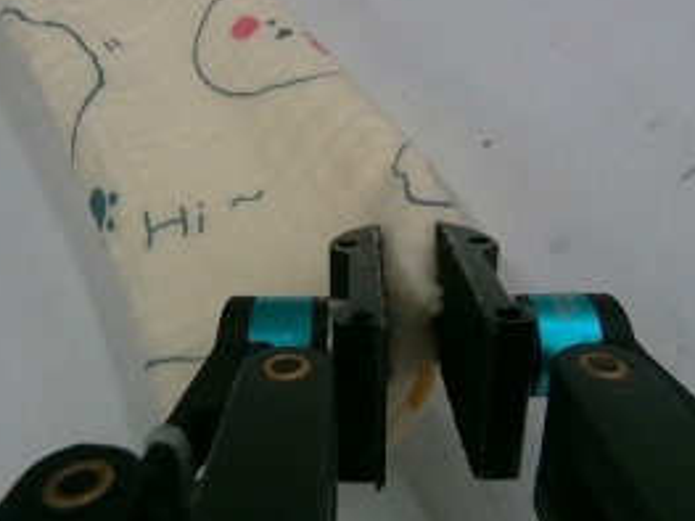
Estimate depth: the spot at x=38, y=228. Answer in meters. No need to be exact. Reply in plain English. The spot at x=38, y=228 has a depth from the camera of 0.16 m.
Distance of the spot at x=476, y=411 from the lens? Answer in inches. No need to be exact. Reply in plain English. In camera coordinates, the spot at x=476, y=411 has a depth of 3 in.
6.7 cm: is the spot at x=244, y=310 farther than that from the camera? yep
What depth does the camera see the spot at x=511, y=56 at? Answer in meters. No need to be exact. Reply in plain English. The estimated depth of the spot at x=511, y=56 from the camera is 0.15 m.
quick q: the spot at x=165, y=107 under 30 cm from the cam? yep
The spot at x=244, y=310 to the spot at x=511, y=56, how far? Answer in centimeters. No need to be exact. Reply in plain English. The straight-line distance between the spot at x=244, y=310 and the spot at x=511, y=56 is 11 cm.
